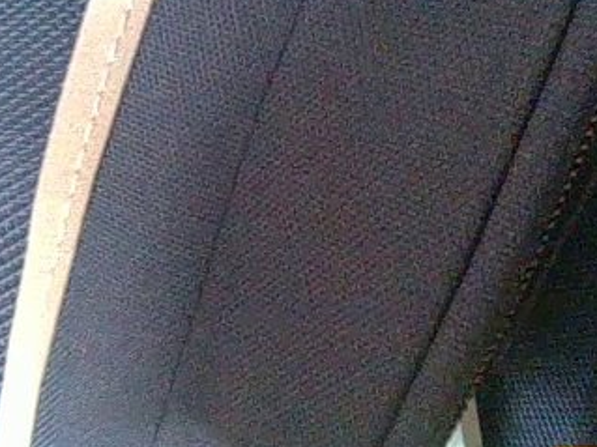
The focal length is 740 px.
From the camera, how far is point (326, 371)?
94mm

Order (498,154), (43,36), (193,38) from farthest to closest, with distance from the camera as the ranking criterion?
(43,36), (193,38), (498,154)

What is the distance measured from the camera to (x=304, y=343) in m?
0.096

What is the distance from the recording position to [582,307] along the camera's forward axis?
99 millimetres

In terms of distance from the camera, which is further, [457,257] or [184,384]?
[184,384]

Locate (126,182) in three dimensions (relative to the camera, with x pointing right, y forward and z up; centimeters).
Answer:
(-2.6, 11.0, 0.6)

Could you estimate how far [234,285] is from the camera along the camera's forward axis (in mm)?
101

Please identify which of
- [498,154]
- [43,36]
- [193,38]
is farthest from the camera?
[43,36]

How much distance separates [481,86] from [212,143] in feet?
0.125

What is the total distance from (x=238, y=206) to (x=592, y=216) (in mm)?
47

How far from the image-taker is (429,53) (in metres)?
0.087

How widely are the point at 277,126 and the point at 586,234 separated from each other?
0.142 ft

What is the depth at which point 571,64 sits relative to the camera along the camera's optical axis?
7.9 cm

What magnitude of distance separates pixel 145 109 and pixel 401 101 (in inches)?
1.56

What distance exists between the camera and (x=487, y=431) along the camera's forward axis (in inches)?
4.14

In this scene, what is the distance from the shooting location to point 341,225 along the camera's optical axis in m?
0.093

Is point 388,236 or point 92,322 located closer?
point 388,236

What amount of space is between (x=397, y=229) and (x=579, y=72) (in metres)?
0.027

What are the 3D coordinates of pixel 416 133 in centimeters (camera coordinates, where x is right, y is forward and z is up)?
(1.4, 8.8, 1.1)

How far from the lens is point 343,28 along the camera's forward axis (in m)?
0.093

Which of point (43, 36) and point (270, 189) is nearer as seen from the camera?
point (270, 189)

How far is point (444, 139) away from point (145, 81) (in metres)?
0.046

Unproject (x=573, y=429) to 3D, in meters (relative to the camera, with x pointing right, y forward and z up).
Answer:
(0.037, 0.099, -0.027)
